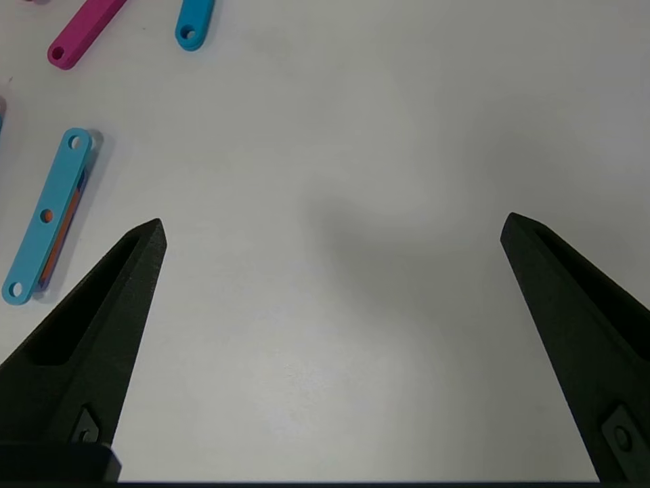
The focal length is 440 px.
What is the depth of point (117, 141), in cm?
28.6
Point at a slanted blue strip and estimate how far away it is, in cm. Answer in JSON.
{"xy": [69, 163], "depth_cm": 27.8}
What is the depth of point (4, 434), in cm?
6.5
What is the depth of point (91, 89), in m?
0.294
